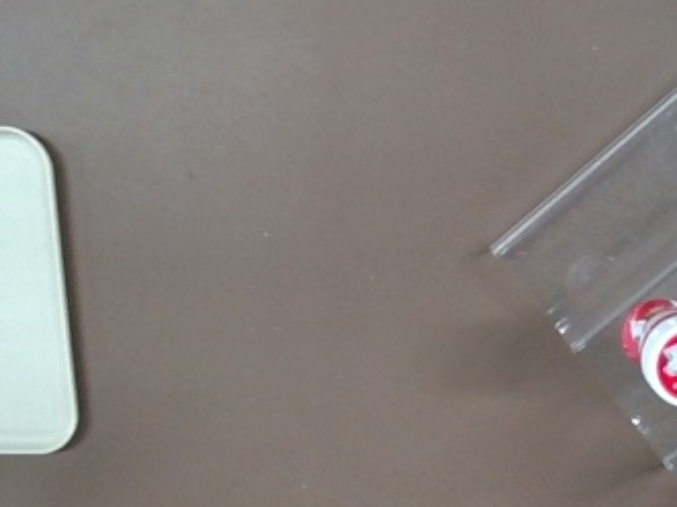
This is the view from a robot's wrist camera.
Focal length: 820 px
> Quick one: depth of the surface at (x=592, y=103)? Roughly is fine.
Around 57 cm
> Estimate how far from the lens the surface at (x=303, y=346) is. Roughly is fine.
Around 62 cm
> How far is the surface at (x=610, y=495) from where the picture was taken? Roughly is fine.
Around 61 cm
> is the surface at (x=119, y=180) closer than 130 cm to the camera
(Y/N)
Y
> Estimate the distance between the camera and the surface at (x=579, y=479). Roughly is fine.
Around 61 cm
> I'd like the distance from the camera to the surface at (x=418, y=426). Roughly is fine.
Around 62 cm
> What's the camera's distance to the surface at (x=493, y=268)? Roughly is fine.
Around 60 cm
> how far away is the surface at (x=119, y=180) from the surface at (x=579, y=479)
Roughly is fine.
Around 42 cm
